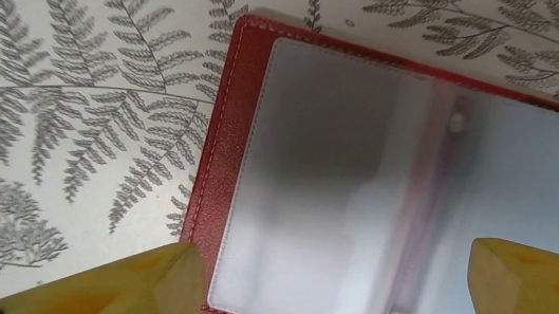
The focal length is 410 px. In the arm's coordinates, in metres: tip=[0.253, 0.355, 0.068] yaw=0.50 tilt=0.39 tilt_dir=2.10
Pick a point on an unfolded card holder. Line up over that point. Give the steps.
Unfolded card holder: at (339, 187)
Going straight down, the gripper lands at: (336, 196)
Error right in the image ≈ 0.001 m
Error up in the image ≈ 0.004 m
Image right, in the arm's axes = (cos(yaw), sin(yaw)) = (cos(0.50), sin(0.50)) = (0.878, 0.479)
Image up, in the arm's axes = (-sin(yaw), cos(yaw)) = (-0.479, 0.878)
Move = error right × image right + error up × image up = 0.001 × (0.878, 0.479) + 0.004 × (-0.479, 0.878) = (-0.001, 0.004) m
Target = tip + move = (0.253, 0.355) + (-0.001, 0.004) = (0.252, 0.359) m
Length of the move = √((-0.001)² + 0.004²) = 0.004 m
Lined up before moving (within 0.02 m)? 0.004 < 0.02, so yes
